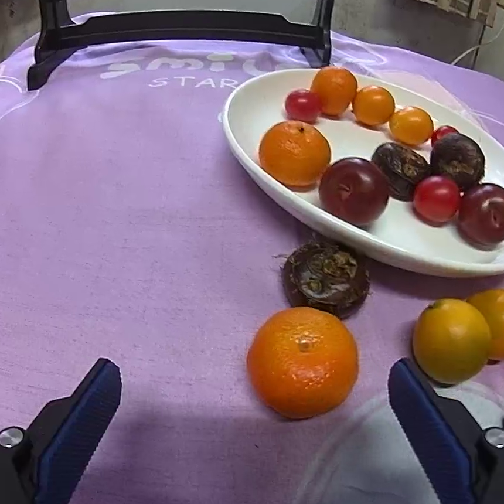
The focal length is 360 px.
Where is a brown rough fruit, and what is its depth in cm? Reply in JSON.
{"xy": [325, 278], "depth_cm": 16.4}
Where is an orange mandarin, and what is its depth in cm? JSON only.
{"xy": [302, 362], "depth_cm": 12.3}
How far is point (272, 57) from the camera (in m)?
0.39
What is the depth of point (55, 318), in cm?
15.4
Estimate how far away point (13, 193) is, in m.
0.20
